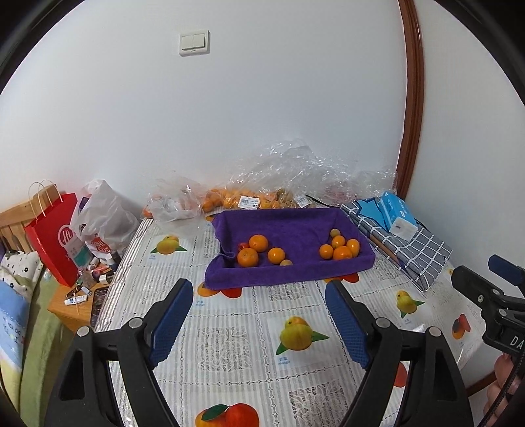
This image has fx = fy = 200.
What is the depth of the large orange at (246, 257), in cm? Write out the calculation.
Physical span ≈ 4.1 cm
Edges: (237, 257), (258, 257)
Span in the image = 258 - 237 = 21 px
Distance = focal length * physical span / span in the image = 200 * 4.1 / 21 = 39.0 cm
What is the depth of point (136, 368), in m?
0.046
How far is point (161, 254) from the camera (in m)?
0.419
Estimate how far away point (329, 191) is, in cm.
61.9
